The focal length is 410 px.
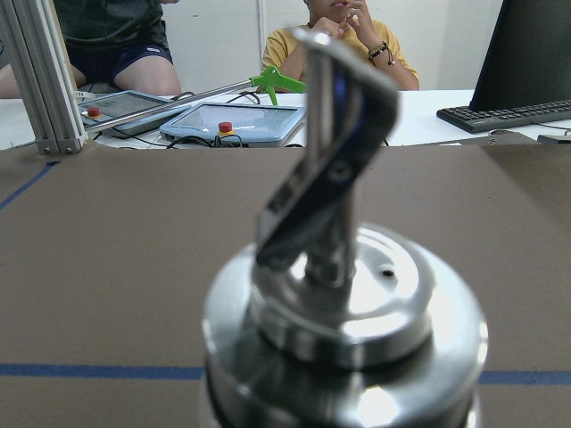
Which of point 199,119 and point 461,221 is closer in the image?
point 461,221

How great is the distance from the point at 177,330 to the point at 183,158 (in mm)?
339

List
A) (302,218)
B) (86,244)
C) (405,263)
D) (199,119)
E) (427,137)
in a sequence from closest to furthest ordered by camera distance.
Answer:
1. (302,218)
2. (405,263)
3. (86,244)
4. (427,137)
5. (199,119)

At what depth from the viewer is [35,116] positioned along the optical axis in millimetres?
579

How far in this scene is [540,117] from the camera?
965 millimetres

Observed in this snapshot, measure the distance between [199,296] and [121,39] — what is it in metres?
1.405

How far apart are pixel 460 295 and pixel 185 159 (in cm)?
50.0

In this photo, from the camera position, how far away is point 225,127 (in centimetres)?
87.0

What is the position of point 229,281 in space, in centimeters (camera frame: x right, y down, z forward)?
(-2.2, 2.7, 16.3)

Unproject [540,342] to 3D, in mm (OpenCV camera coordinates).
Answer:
(180, 93, 292)

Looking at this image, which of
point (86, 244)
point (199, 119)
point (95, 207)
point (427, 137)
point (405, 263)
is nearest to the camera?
point (405, 263)

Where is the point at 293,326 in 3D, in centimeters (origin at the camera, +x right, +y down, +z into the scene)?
(0.2, 3.5, 12.7)

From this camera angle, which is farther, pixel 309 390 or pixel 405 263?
pixel 405 263

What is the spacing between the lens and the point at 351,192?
4.71 inches

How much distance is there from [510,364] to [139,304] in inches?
10.97

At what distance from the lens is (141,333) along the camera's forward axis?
30.9 centimetres

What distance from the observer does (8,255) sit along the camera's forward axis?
1.317ft

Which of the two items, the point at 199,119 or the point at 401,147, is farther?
the point at 199,119

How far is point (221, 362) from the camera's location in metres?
0.134

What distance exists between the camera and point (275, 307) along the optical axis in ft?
0.437

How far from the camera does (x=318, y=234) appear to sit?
0.422ft

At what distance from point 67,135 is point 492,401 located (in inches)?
23.71

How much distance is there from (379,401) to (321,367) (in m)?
0.019
